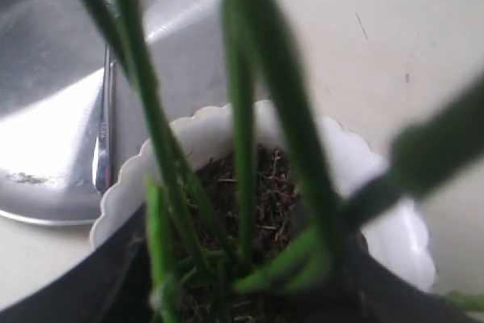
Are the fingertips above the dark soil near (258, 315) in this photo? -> Yes.
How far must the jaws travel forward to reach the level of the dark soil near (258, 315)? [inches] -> Roughly 0.7 in.
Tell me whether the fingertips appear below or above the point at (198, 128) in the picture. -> Below.
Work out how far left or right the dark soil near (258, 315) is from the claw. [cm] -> Right: 1.1 cm.
